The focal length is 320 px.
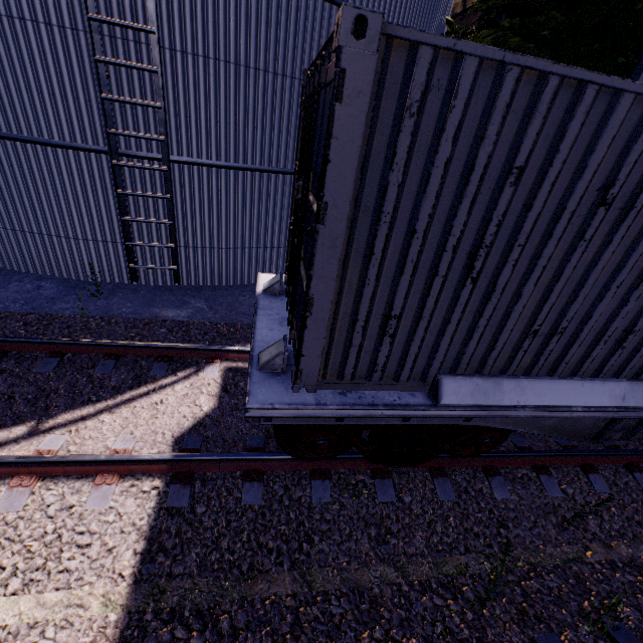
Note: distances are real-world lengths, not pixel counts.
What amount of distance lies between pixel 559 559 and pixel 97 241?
935cm

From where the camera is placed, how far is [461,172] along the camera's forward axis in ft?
7.22

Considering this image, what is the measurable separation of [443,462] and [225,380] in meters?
3.36

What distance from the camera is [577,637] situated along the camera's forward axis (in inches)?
116

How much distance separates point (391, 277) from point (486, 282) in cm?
84

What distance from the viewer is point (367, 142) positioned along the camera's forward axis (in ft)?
6.57

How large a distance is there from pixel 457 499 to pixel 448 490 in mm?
133

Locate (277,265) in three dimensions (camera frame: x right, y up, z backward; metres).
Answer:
(-1.17, 1.49, -8.57)

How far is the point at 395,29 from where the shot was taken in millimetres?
1731

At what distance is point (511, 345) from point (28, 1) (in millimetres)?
8478

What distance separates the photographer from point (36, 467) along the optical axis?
3.39 metres

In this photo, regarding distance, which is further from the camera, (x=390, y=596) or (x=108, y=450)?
(x=108, y=450)

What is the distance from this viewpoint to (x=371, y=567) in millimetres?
3281

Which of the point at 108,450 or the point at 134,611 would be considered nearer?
the point at 134,611

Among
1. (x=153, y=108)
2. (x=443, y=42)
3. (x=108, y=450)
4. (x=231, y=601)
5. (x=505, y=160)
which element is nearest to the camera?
(x=443, y=42)

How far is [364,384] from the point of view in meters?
3.08

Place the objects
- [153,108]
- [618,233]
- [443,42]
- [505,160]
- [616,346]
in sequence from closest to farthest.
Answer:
[443,42] < [505,160] < [618,233] < [616,346] < [153,108]

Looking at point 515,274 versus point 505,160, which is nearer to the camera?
point 505,160

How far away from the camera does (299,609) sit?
2891 millimetres

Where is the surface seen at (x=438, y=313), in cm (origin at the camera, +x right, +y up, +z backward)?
(102, 7, -280)

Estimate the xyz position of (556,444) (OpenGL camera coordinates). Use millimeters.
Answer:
(3571, -1874, -4895)

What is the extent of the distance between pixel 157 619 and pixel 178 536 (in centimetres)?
62

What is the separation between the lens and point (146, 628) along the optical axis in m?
2.64
